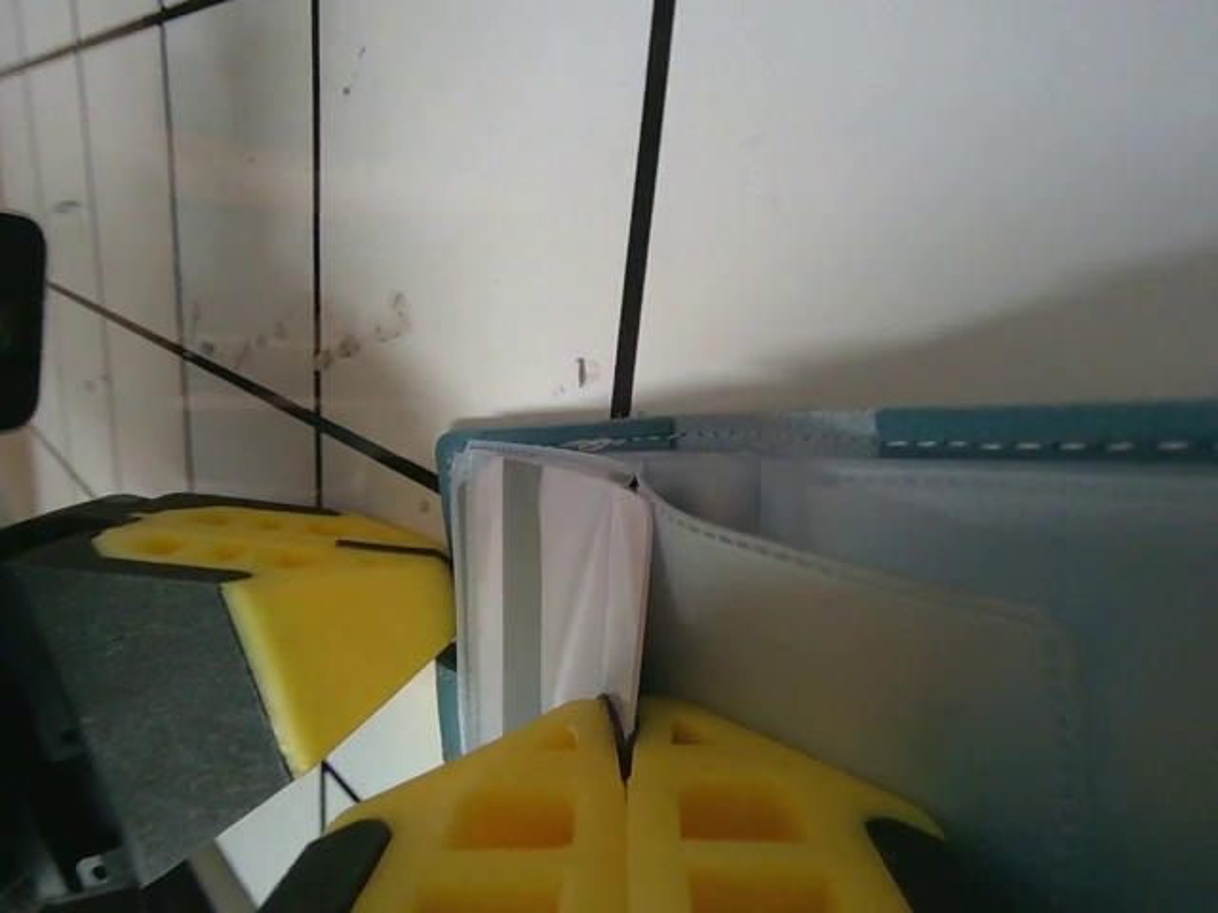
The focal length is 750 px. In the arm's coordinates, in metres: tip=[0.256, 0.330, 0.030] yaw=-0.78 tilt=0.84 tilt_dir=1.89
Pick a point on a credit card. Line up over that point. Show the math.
Credit card: at (566, 579)
Where the gripper would land: (720, 693)
Error right in the picture: about -0.018 m
Error up in the picture: about 0.016 m
Picture right, in the arm's axes = (cos(yaw), sin(yaw)) = (cos(-0.78), sin(-0.78)) = (0.711, -0.703)
Picture up, in the arm's axes = (-sin(yaw), cos(yaw)) = (0.703, 0.711)
Move = error right * picture right + error up * picture up = -0.018 * (0.711, -0.703) + 0.016 * (0.703, 0.711) = (-0.002, 0.024) m
New position = tip + move = (0.256, 0.330) + (-0.002, 0.024) = (0.254, 0.354) m
Length of the move = sqrt((-0.002)^2 + 0.024^2) = 0.024 m
Lined up before the move (within 0.02 m)? 0.024 >= 0.02, so no
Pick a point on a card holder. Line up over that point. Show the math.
Card holder: at (952, 600)
Where the gripper would land: (720, 693)
Error right in the picture: about 0.035 m
Error up in the picture: about 0.023 m
Picture right, in the arm's axes = (cos(yaw), sin(yaw)) = (cos(-0.78), sin(-0.78)) = (0.711, -0.703)
Picture up, in the arm's axes = (-sin(yaw), cos(yaw)) = (0.703, 0.711)
Move = error right * picture right + error up * picture up = 0.035 * (0.711, -0.703) + 0.023 * (0.703, 0.711) = (0.041, -0.008) m
New position = tip + move = (0.256, 0.330) + (0.041, -0.008) = (0.297, 0.322) m
Length of the move = sqrt(0.041^2 + (-0.008)^2) = 0.042 m
Lined up before the move (within 0.02 m)? 0.042 >= 0.02, so no
